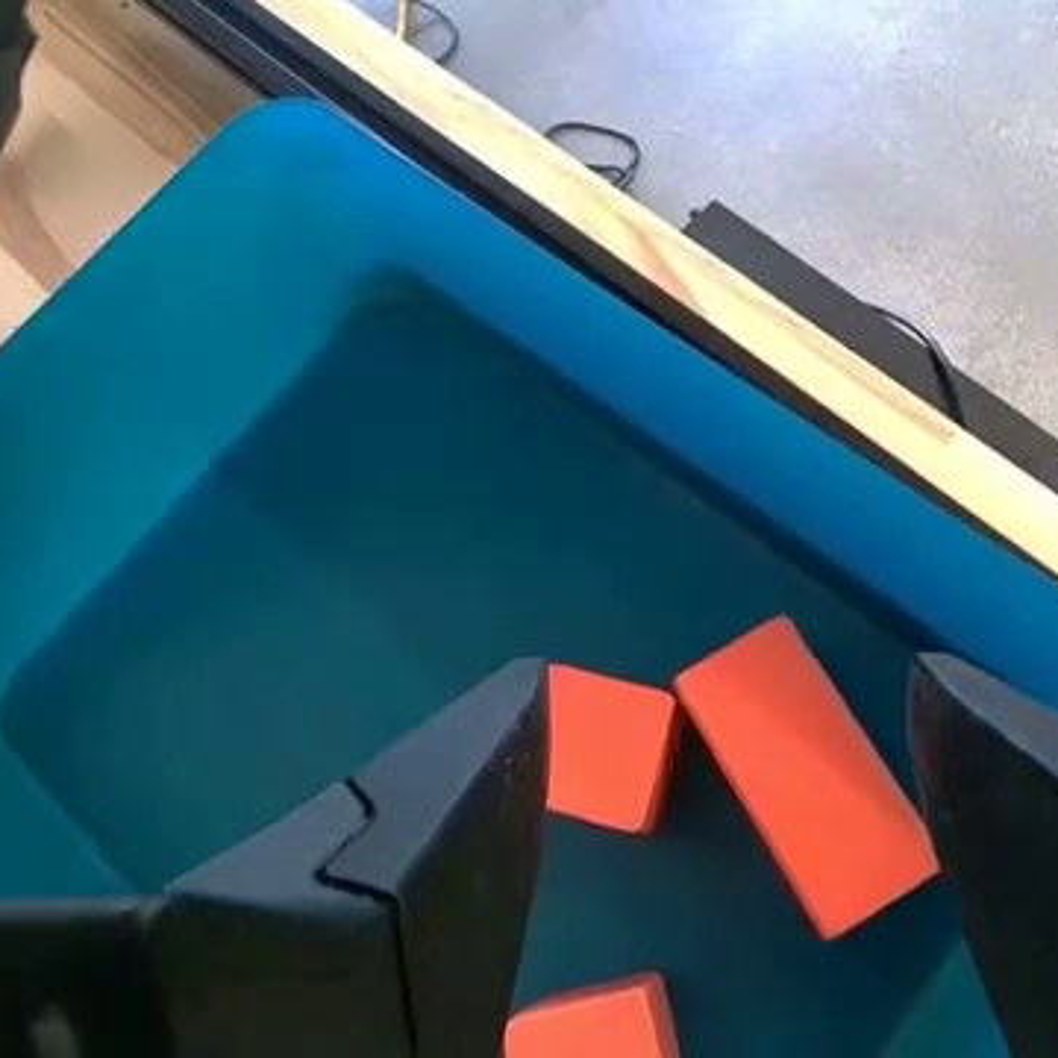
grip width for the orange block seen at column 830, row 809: 29 millimetres
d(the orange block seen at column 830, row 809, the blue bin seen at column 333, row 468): 165 millimetres
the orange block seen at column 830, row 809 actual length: 60 millimetres
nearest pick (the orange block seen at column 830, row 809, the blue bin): the orange block
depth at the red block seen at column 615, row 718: 207 millimetres
